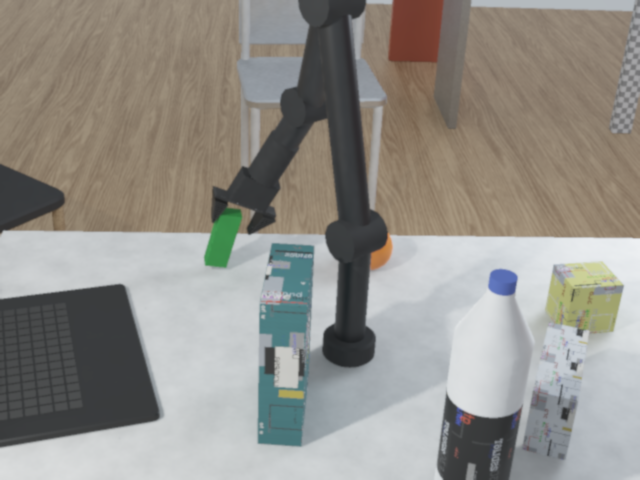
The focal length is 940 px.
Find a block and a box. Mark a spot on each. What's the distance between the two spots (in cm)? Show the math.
Block: pixel (223, 238), depth ≈ 154.1 cm
Box: pixel (584, 296), depth ≈ 143.3 cm
Difference in the image plane ≈ 56.8 cm
Depth difference = 154.1 - 143.3 = 10.8 cm
Total distance = sqrt(difference in the image plane^2 + depth difference^2) = sqrt(56.8^2 + 10.8^2) = 57.8 cm
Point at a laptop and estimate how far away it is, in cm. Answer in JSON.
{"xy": [71, 365], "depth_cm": 132.2}
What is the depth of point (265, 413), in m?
1.19
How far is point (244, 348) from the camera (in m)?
1.40
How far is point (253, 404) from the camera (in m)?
1.28
